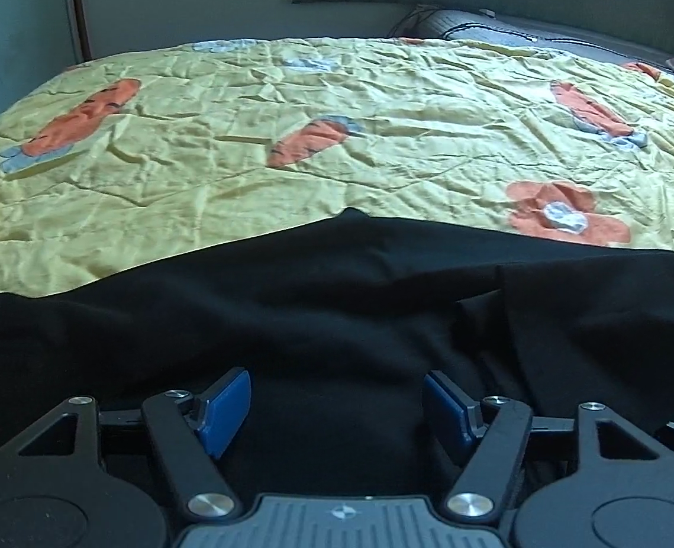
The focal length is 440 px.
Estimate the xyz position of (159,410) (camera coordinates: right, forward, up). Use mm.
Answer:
(-40, 91, -31)

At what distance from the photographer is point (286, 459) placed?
147 millimetres

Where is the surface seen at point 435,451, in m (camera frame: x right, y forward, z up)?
(0.036, 0.150, -0.065)

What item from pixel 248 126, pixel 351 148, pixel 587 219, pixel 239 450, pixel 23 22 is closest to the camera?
pixel 239 450

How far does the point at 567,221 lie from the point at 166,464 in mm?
282

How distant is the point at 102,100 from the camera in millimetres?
425

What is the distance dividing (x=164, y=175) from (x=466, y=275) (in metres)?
0.23

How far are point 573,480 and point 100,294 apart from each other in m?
0.20

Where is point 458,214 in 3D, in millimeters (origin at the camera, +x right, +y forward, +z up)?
(77, 270, 38)

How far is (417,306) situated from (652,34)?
1.79 metres

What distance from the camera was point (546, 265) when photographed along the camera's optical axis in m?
0.20

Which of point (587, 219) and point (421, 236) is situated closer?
point (421, 236)

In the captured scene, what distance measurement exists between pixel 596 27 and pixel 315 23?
3.276ft

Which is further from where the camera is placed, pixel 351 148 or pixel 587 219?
pixel 351 148

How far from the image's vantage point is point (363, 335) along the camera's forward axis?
184 mm

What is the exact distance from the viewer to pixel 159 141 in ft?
1.12

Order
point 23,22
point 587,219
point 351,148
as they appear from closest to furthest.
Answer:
point 587,219
point 351,148
point 23,22

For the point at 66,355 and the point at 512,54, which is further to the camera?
the point at 512,54

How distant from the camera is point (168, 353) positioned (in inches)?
6.65

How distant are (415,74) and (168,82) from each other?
0.968ft

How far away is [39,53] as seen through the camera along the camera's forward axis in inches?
36.65

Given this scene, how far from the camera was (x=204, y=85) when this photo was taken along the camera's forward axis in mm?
457

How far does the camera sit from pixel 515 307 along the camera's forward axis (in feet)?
0.61
